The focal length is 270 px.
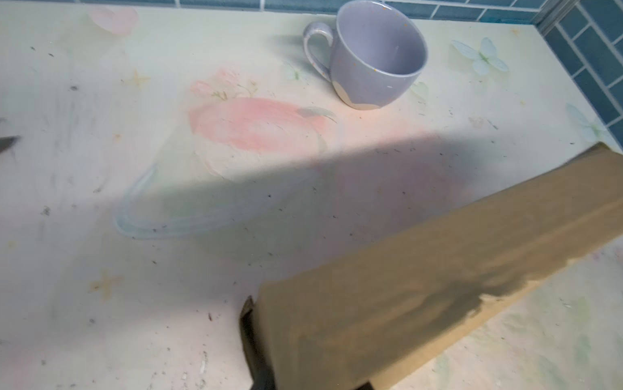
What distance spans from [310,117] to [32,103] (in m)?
0.290

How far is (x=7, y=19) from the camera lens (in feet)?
1.034

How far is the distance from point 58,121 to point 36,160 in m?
0.044

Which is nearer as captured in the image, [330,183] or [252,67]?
[330,183]

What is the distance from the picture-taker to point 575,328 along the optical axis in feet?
1.059

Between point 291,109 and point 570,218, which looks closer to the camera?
point 570,218

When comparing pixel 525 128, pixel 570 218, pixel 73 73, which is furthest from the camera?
pixel 525 128

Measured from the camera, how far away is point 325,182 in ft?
1.054

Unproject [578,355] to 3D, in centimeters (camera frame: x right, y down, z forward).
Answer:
(31.5, 17.7, 30.9)

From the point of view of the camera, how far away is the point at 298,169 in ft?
1.047

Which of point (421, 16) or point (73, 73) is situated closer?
point (73, 73)

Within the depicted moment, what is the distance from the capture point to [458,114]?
43.1 centimetres

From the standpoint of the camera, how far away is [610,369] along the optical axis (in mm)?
312

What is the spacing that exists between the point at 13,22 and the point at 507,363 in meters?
0.646

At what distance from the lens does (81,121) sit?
0.932 ft

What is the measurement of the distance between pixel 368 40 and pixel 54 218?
39.4 cm

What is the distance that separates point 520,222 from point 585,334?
325 mm

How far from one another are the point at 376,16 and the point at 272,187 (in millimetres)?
250

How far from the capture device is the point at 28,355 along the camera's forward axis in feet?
0.644

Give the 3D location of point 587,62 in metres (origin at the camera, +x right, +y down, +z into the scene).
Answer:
(0.590, -0.264, 0.607)

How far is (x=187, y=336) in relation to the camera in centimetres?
22.5

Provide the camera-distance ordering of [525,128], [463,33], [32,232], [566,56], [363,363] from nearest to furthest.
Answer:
[363,363], [32,232], [525,128], [463,33], [566,56]

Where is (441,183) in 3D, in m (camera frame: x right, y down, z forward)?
(0.172, -0.013, 0.365)
